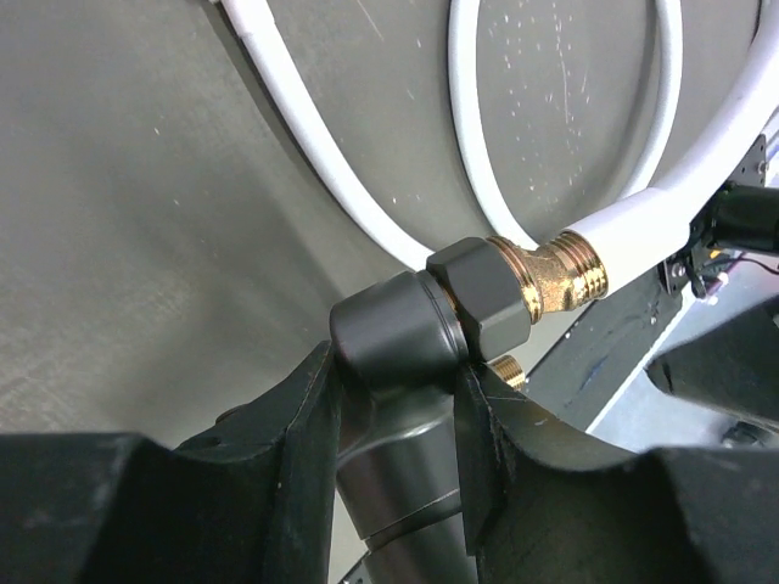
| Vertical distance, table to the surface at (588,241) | 5 inches. |
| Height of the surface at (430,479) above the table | 5 inches. |
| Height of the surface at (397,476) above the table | 5 inches. |
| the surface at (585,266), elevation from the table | 6 inches. |
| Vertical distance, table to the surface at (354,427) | 4 inches. |
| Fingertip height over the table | 4 inches. |
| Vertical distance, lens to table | 8 inches. |
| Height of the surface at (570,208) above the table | 0 inches. |
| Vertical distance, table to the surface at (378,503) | 4 inches. |
